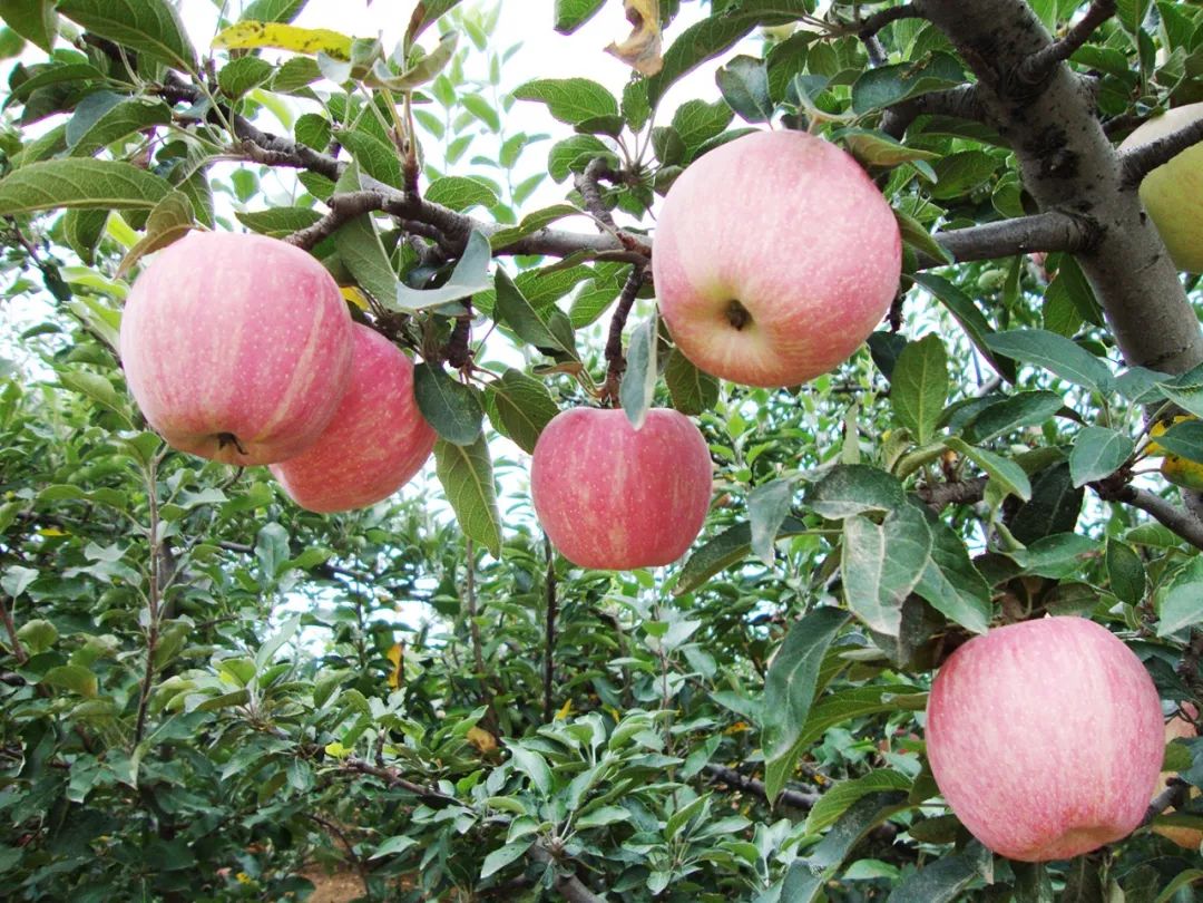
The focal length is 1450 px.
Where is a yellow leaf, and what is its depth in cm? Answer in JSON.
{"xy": [284, 39], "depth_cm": 52.8}
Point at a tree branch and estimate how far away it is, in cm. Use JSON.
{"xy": [1018, 239], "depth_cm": 61.4}
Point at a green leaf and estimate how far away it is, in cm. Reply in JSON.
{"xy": [796, 679], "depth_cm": 51.3}
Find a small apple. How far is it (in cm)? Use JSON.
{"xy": [775, 259], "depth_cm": 49.7}
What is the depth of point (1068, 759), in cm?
50.8
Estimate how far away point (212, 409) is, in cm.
52.5
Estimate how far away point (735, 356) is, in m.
0.52
